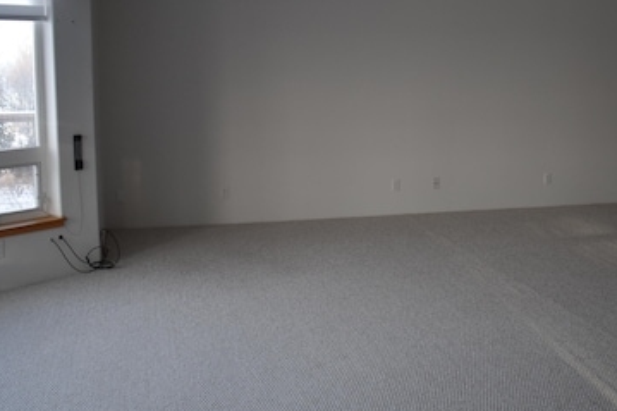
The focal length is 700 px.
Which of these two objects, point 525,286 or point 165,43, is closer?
point 525,286

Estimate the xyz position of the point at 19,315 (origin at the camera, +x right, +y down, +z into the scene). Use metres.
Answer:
(-1.74, 0.66, 4.63)

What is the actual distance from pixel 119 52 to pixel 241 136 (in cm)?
130

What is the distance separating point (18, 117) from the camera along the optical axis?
5241 mm

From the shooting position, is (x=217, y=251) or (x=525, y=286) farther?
(x=217, y=251)

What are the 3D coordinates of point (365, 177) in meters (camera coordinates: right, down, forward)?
(0.57, -0.28, 6.97)

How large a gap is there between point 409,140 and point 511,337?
3348mm

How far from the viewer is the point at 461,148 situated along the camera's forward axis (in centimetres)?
704

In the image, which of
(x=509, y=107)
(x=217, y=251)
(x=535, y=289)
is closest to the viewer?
(x=535, y=289)

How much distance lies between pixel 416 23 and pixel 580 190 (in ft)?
8.41

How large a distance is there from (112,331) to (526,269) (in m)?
2.88

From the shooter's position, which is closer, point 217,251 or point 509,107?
point 217,251

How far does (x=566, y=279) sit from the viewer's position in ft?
16.0

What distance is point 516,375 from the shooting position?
346 centimetres

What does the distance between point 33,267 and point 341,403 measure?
9.55 feet

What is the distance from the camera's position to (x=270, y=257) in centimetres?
571

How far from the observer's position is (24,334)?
14.2 ft

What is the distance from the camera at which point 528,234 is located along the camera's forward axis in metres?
6.12

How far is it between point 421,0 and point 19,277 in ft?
14.0

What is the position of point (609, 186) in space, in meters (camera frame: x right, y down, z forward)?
(3.30, -0.19, 7.33)

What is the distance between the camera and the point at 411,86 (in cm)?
684

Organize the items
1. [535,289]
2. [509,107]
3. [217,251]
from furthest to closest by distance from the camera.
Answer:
[509,107] → [217,251] → [535,289]

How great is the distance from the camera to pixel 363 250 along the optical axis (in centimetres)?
582
